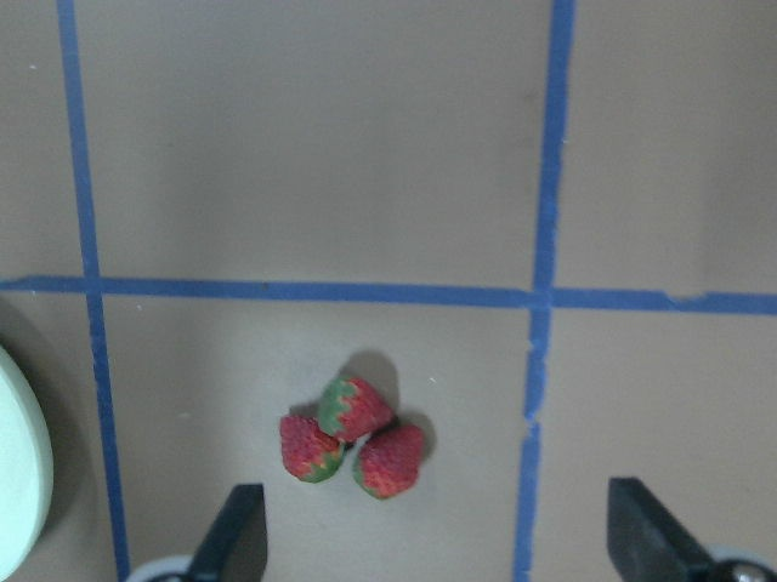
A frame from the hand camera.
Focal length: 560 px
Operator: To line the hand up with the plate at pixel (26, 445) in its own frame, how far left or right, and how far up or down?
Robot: 22.6 cm left, 4.8 cm down.
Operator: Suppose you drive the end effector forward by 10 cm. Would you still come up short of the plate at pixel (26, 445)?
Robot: Yes.
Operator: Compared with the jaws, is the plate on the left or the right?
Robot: Left.
